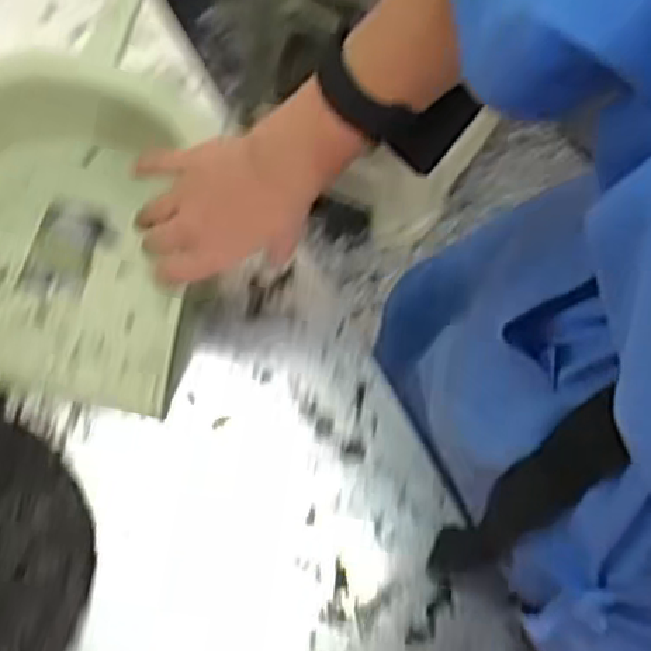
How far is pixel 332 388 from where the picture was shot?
0.706m

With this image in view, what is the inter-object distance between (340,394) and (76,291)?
0.209 metres

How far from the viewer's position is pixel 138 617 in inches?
25.64

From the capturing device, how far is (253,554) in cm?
66.4

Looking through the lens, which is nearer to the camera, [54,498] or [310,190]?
[310,190]

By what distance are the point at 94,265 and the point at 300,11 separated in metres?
0.532

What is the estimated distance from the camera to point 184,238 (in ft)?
1.999

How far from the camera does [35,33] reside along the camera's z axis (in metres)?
0.787

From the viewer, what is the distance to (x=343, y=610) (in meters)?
0.658

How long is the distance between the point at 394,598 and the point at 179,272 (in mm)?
253

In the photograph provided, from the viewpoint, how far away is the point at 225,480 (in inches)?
26.68

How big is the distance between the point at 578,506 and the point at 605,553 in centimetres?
2.5

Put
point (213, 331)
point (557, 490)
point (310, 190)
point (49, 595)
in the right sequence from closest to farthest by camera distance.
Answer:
point (557, 490), point (310, 190), point (49, 595), point (213, 331)

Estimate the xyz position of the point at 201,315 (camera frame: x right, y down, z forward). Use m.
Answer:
(-0.089, -0.008, 0.709)

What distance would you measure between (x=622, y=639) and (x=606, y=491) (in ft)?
0.230

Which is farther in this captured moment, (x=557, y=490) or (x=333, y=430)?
(x=333, y=430)

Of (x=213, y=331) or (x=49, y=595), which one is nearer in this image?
(x=49, y=595)

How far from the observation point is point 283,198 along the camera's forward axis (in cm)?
54.6

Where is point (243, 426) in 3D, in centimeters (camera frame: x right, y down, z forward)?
(-5.6, 6.8, 68.8)

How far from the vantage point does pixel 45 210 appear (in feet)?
2.416

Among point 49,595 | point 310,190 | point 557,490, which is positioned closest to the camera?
point 557,490

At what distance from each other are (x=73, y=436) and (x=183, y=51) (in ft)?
1.085

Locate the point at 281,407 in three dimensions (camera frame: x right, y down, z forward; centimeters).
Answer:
(-3.1, 5.5, 69.7)
